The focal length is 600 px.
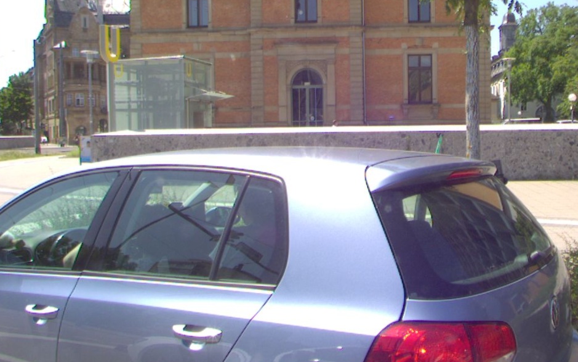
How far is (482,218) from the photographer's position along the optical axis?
273 cm

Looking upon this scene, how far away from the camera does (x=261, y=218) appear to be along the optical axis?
343 cm

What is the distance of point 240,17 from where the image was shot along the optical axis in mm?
33528

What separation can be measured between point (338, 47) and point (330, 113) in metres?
3.40

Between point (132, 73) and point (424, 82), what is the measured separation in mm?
19260

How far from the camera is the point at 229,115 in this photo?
34035 mm

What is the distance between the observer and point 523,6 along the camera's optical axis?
510 centimetres

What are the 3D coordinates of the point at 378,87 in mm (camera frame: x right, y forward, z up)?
(4944, 32703, 4900)

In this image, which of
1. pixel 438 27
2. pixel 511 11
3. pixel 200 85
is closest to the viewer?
pixel 511 11

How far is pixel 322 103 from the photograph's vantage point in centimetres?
3262

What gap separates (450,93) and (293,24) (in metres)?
9.28

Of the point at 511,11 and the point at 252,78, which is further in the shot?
the point at 252,78

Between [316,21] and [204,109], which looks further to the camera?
[316,21]

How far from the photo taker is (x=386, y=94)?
32.7 m

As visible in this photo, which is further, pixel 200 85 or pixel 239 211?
pixel 200 85

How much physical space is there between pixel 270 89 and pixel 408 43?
7.92 meters

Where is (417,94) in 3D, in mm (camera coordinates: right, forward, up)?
(8126, 37422, 5240)

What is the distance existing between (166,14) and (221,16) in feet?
10.1

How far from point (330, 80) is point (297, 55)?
2.20 metres

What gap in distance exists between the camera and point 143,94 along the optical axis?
25.3 m

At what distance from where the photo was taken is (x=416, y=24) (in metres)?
32.3

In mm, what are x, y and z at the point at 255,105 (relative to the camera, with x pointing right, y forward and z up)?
(-1765, 32937, 3967)

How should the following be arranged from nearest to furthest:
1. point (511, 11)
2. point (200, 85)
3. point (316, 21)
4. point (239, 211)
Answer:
1. point (239, 211)
2. point (511, 11)
3. point (200, 85)
4. point (316, 21)
